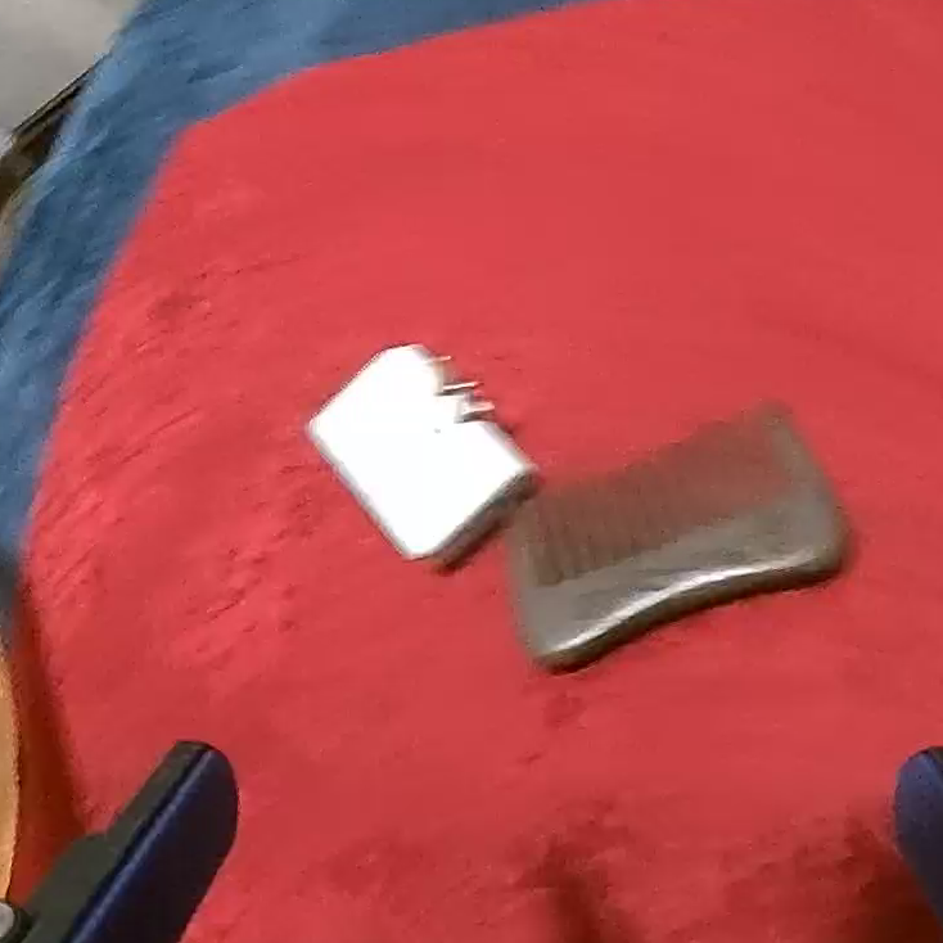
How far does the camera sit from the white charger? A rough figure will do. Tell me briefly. It's 23 centimeters away.
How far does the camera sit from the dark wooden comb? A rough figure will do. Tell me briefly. It's 21 centimeters away.
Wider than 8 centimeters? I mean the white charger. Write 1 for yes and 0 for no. 0
